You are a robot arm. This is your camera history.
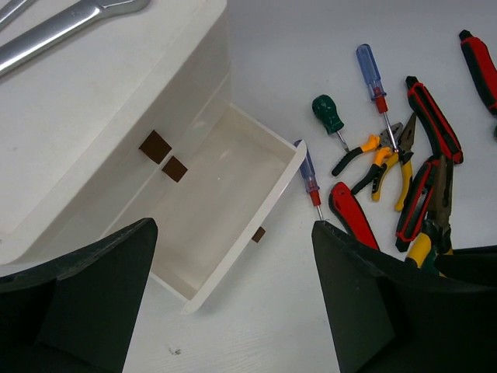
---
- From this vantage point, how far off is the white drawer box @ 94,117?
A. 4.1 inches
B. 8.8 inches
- B. 8.8 inches
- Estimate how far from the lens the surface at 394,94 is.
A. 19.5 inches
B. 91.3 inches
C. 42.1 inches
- A. 19.5 inches
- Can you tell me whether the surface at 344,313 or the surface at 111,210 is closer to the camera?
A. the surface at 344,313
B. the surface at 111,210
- A. the surface at 344,313
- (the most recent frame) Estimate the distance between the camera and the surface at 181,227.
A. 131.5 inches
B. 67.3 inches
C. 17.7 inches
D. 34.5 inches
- C. 17.7 inches
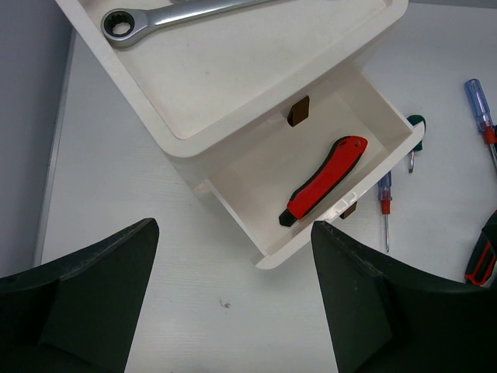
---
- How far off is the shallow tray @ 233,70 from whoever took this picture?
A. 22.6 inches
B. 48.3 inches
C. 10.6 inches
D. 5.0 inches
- C. 10.6 inches
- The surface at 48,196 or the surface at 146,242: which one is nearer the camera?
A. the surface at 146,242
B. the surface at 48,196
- A. the surface at 146,242
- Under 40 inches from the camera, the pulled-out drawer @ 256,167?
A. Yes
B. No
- A. Yes
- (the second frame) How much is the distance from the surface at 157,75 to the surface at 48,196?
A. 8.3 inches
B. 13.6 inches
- B. 13.6 inches
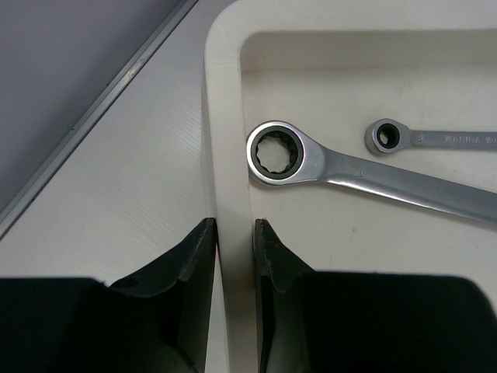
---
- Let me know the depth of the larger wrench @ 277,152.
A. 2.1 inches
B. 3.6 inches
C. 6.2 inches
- C. 6.2 inches
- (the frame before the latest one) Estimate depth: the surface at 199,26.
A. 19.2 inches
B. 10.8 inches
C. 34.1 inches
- B. 10.8 inches
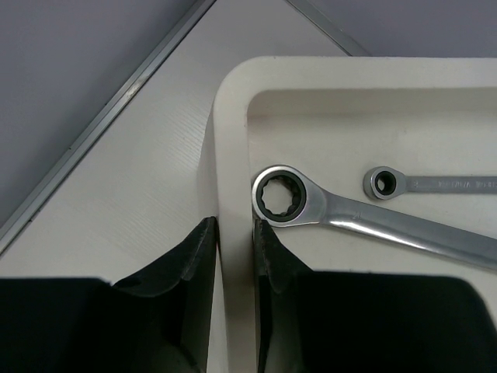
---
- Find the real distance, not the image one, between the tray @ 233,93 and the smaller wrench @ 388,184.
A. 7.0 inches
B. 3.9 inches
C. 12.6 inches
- B. 3.9 inches
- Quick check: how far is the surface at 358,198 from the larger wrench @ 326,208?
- 0.9 inches.
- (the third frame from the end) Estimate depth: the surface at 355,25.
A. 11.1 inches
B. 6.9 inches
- A. 11.1 inches
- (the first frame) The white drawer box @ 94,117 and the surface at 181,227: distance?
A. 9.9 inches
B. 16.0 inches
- A. 9.9 inches
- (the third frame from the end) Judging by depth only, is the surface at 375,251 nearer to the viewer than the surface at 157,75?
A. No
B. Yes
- B. Yes
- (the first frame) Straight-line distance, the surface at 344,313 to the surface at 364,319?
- 0.7 inches.
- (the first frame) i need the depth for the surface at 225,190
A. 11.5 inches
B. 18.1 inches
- B. 18.1 inches
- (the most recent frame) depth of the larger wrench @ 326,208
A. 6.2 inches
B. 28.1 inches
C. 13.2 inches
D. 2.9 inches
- A. 6.2 inches
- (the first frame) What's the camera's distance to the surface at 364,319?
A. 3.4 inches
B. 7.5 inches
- A. 3.4 inches
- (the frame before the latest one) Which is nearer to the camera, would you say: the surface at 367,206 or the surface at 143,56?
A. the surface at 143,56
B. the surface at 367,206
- B. the surface at 367,206
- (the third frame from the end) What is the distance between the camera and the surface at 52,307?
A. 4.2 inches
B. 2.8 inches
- B. 2.8 inches
